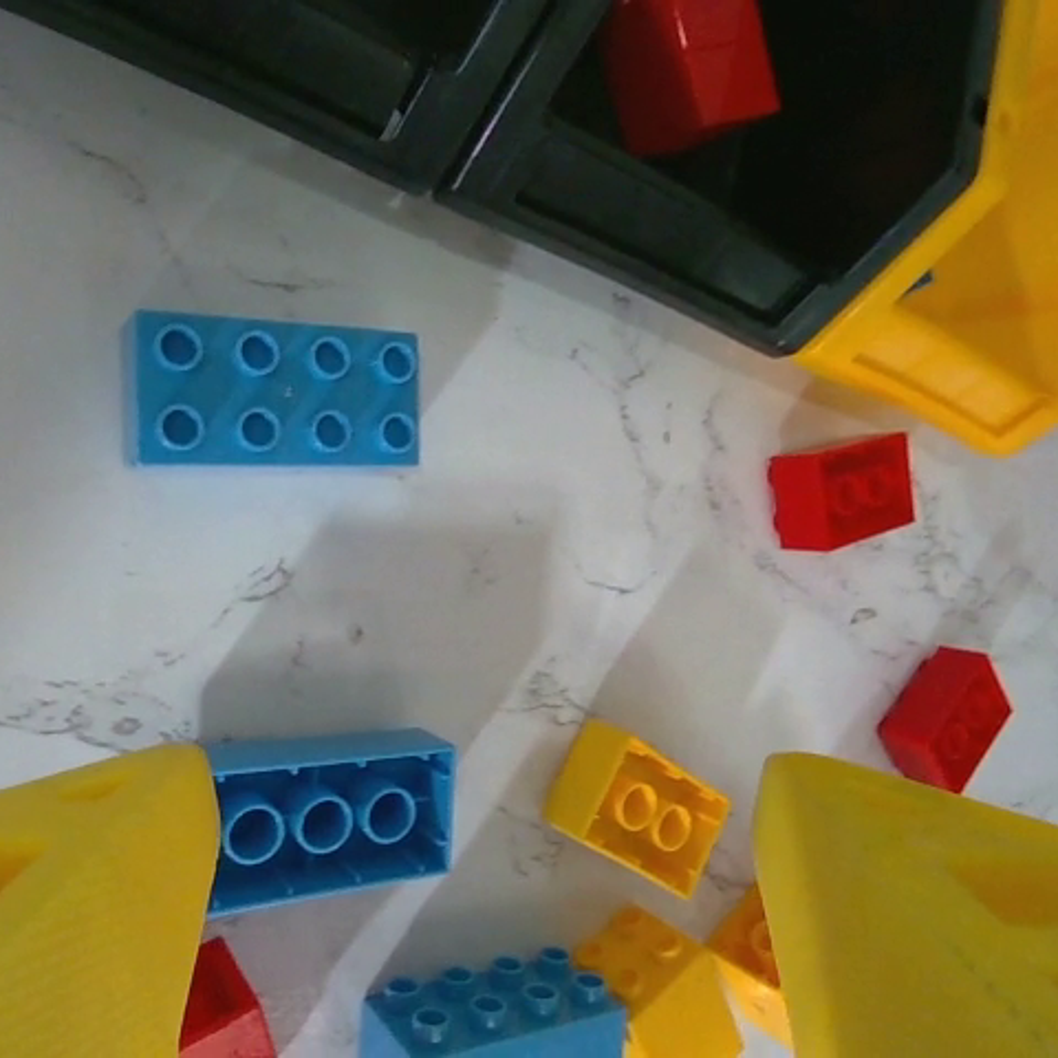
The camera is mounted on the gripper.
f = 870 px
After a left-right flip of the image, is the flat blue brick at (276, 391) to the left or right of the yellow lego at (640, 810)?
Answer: right
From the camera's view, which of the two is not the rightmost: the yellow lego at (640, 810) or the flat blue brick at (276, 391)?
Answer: the flat blue brick
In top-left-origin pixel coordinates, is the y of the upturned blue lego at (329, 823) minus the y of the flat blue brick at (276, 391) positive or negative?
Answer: positive
